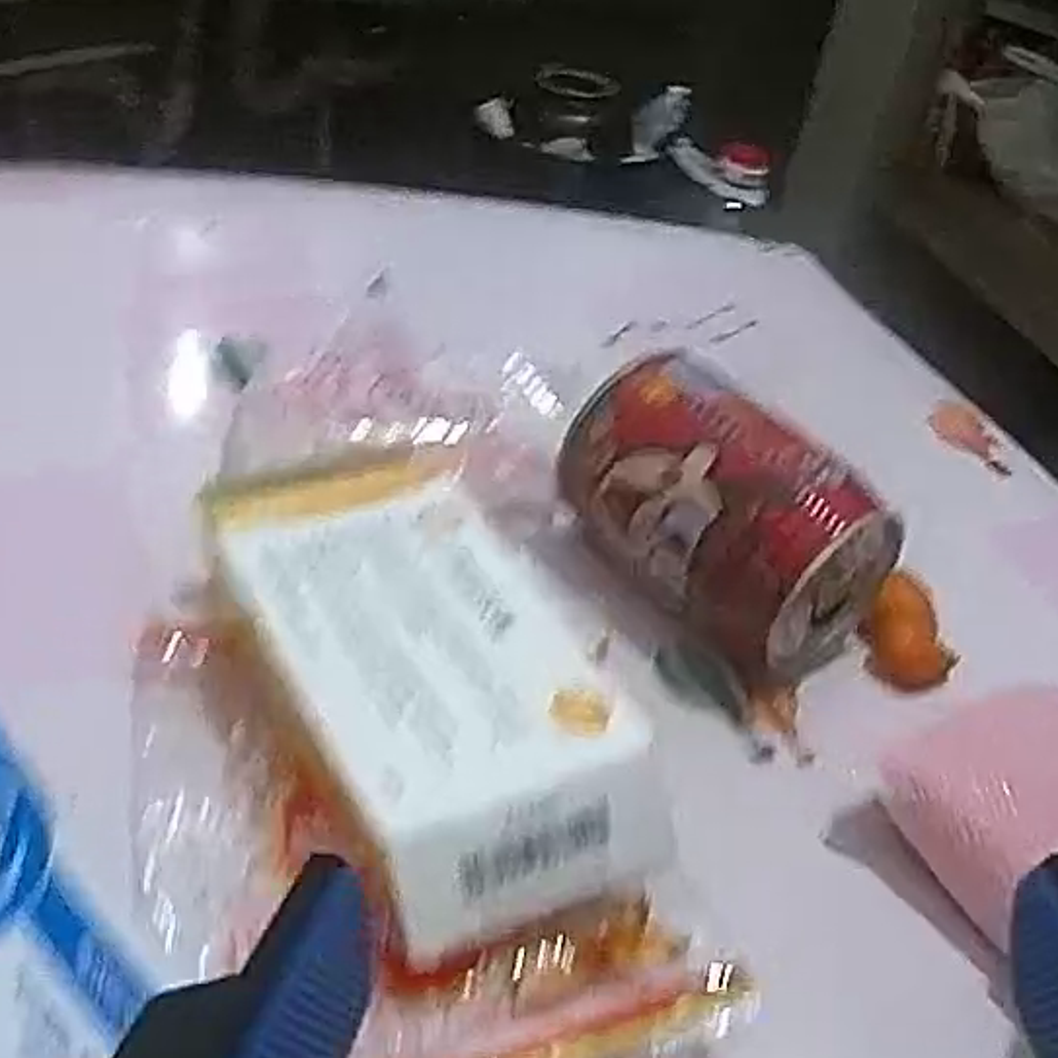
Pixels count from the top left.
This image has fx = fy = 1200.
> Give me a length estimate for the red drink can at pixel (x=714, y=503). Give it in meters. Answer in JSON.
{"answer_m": 0.103}
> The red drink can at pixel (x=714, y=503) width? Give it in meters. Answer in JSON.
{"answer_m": 0.064}
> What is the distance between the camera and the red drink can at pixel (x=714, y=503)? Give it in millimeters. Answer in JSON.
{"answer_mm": 336}
